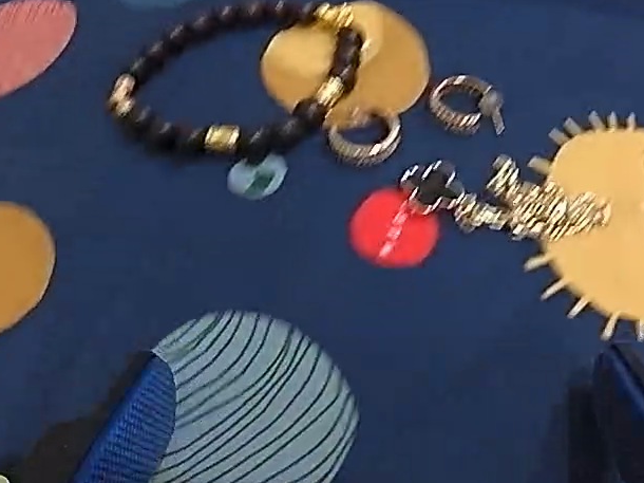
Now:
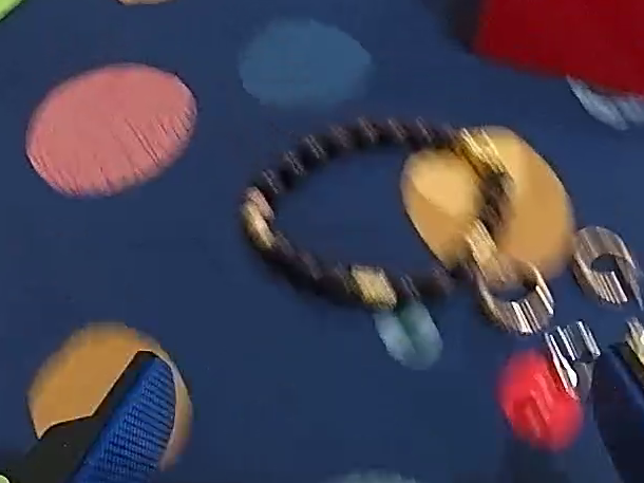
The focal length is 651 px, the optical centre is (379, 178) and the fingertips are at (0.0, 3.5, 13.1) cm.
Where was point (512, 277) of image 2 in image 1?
[365, 121]
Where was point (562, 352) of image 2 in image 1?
[417, 184]
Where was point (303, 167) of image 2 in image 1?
[168, 52]
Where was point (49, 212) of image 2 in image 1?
out of view
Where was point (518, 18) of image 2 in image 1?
out of view
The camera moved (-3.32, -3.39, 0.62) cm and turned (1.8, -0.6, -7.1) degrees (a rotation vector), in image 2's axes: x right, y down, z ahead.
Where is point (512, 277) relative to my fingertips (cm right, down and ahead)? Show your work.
In image 1: (365, 121)
Lens distortion: small
With the camera's turn undone = (365, 121) rotated by (-1.8, 0.6, 7.1) degrees = (378, 141)
Parallax in y = 141 - 277 = -136 px
Pixels from centre = 141 - 178 = -37 px
Depth = (focal length * move down - pixels from centre * move ahead) / parallax = (651 * (-3.39) - (-37) * 0.62) / (-136) = (-2206.89 - (-22.94)) / (-136) = -2183.95 / (-136) = 16.1 cm
Right of the camera = (x - centre x) * depth / focal length = (512 - 379) * 16.1 / 651 = 3.3 cm
Down from the camera = (y - centre y) * depth / focal length = (277 - 178) * 16.1 / 651 = 2.4 cm
Offset = (right, down, depth) - fingertips = (3.3, 2.4, 16.1) - (0.0, 3.5, 13.1) = (3.3, -1.1, 3.0) cm
Is that point where the fingertips would close? no
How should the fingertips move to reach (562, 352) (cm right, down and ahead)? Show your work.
In image 1: (417, 184)
Lens distortion: large, but it has little effect on this depth
With the camera's turn undone = (417, 184) rotated by (-1.8, 0.6, 7.1) degrees = (422, 210)
Parallax in y = 210 - 352 = -142 px
Pixels from centre = 210 - 178 = 32 px
Depth = (focal length * move down - pixels from centre * move ahead) / parallax = (651 * (-3.39) - 32 * 0.62) / (-142) = (-2206.89 - 19.84) / (-142) = -2226.73 / (-142) = 15.7 cm
Right of the camera ~ 4.7 cm
Down from the camera ~ 4.4 cm
Offset = (right, down, depth) - fingertips = (4.7, 4.4, 15.7) - (0.0, 3.5, 13.1) = (4.7, 0.9, 2.6) cm
Is that point where the fingertips would close? no
